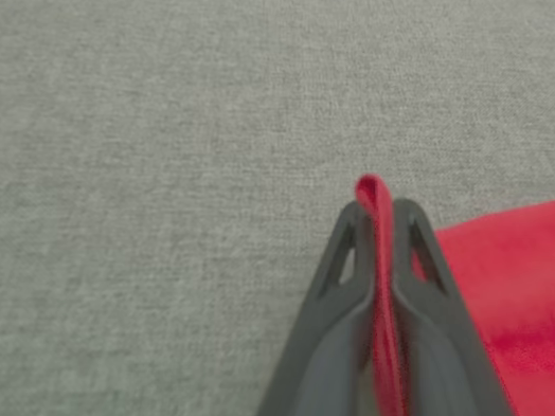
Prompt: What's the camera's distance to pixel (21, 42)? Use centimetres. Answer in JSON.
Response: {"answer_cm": 18.6}

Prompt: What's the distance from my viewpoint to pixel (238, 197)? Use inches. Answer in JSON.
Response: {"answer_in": 5.4}

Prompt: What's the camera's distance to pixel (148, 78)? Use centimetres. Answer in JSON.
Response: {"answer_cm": 17.1}

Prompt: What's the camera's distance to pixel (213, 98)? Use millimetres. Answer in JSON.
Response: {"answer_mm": 164}

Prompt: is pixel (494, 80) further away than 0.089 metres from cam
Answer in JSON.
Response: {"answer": true}

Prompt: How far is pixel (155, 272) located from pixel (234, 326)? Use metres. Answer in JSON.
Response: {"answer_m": 0.023}

